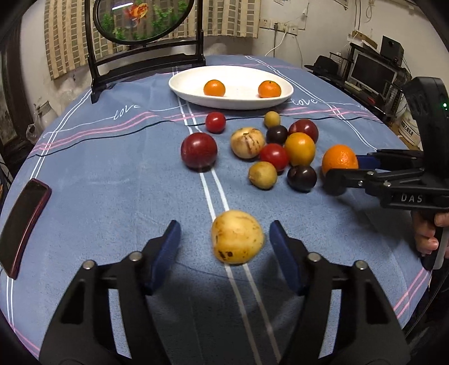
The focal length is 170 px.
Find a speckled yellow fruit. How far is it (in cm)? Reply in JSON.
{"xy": [236, 232], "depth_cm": 10.4}
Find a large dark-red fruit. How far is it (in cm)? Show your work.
Location: (198, 147)
Opposite edges: (180, 150), (217, 150)
Size in the image = 217 − 180 = 37 px
Physical size ≈ 3.7 cm
Distance from the camera = focal length × physical size / size in the image = 170 × 3.7 / 37 = 17.0 cm
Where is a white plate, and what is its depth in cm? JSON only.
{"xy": [242, 81], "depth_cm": 36.7}
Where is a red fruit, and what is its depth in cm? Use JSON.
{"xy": [273, 154], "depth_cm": 17.1}
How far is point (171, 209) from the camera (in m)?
0.148
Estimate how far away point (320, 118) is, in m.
0.274
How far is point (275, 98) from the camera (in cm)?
24.1
